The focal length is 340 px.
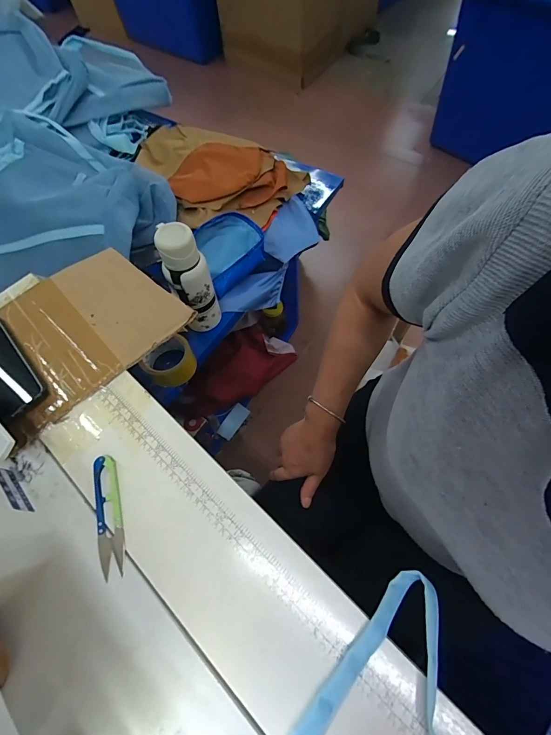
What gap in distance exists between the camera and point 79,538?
349mm

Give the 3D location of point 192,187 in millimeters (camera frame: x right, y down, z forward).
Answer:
(-212, -463, 875)

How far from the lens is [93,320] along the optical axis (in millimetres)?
468

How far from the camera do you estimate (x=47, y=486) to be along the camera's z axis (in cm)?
37.5

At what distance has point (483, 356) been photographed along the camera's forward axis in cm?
20.9

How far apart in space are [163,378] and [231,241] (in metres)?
0.356

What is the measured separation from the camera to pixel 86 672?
0.300 metres

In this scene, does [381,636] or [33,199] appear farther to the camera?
[33,199]

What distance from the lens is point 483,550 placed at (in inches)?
9.89

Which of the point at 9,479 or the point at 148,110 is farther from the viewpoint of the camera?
the point at 148,110

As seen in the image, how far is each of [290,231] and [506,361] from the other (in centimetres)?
69.0

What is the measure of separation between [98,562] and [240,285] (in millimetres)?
568

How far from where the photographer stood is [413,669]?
0.289 meters

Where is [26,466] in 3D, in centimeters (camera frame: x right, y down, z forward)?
(-28.2, 11.1, 38.6)

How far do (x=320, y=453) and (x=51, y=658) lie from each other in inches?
13.61

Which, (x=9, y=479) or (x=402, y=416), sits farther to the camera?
(x=9, y=479)

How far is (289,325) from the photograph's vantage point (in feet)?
4.008

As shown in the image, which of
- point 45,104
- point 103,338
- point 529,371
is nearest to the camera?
point 529,371

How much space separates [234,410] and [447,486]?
0.936m

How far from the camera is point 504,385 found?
0.208 metres

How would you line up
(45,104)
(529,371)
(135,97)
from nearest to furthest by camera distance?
(529,371) < (45,104) < (135,97)

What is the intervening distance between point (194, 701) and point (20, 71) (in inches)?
54.08

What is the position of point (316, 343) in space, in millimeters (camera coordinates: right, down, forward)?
(153, -91, 1262)
